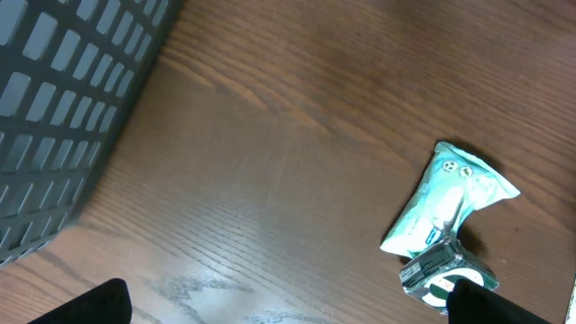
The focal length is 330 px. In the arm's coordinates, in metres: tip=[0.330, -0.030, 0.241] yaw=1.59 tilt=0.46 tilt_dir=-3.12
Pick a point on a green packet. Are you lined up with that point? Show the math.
Green packet: at (446, 263)
Where the gripper would land: (284, 217)
Offset right in the image: about 0.144 m
Offset up in the image: about -0.036 m
Image right, in the arm's axes = (cos(yaw), sin(yaw)) = (cos(1.59), sin(1.59)) = (-0.019, 1.000)
Image up, in the arm's axes = (-sin(yaw), cos(yaw)) = (-1.000, -0.019)
Move = offset right * image right + offset up * image up = 0.144 * (-0.019, 1.000) + (-0.036) * (-1.000, -0.019) = (0.033, 0.145) m
New position = tip + move = (0.330, -0.030) + (0.033, 0.145) = (0.363, 0.115) m
Distance to move = sqrt(0.033^2 + 0.145^2) = 0.149 m
Lined up (within 0.02 m)? 0.149 >= 0.02, so no
